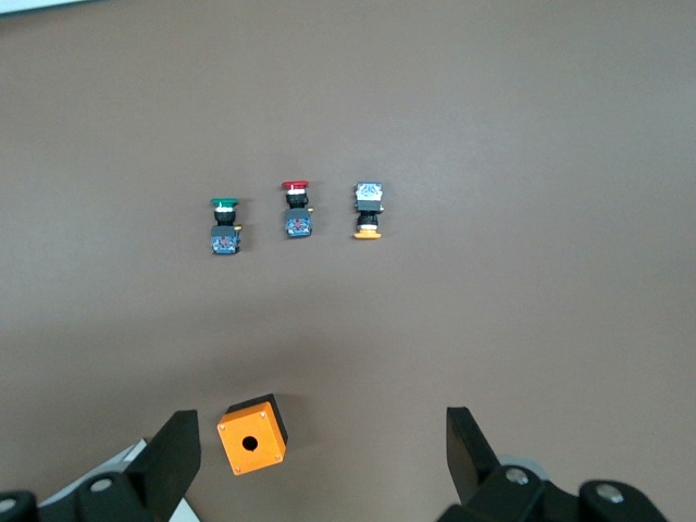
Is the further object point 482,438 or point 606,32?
point 606,32

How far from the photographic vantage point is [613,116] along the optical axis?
0.604 meters

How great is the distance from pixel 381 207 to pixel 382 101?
15.3 centimetres

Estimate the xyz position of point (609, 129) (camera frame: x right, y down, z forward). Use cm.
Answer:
(37.6, -19.3, 60.6)

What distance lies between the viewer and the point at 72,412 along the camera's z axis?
2.085 ft

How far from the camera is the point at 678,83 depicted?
1.971 feet

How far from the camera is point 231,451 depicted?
57.8cm

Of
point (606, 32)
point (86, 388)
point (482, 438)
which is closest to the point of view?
point (482, 438)

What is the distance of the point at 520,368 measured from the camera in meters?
0.637

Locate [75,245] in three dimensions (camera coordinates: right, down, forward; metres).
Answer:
(-0.404, -0.026, 0.613)

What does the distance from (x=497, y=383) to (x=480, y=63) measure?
18.56 inches

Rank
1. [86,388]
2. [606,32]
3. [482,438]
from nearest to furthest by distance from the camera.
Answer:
[482,438]
[606,32]
[86,388]

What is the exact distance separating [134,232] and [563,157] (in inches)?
25.06

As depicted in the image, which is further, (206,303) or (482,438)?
(206,303)

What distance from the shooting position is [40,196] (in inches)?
23.84

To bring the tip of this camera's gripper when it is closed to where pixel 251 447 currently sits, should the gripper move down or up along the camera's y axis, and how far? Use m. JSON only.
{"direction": "down", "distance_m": 0.198}

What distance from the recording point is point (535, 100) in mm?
601

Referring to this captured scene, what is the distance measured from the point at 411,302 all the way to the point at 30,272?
1.851ft

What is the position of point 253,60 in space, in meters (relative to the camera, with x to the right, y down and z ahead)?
(-0.137, -0.287, 0.592)

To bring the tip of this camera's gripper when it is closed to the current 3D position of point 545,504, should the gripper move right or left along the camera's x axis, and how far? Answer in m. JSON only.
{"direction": "right", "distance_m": 0.057}

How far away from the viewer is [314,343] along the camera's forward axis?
63.0cm

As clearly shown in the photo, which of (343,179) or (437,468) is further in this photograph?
(437,468)

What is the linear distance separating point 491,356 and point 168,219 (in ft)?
1.710

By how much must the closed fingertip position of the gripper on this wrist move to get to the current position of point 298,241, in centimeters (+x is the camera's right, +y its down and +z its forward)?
(-6.5, -9.0, 45.3)

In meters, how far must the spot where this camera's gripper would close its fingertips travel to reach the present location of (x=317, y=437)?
0.525

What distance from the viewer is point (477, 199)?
0.613 m

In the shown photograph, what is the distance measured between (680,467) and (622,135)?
0.521 meters
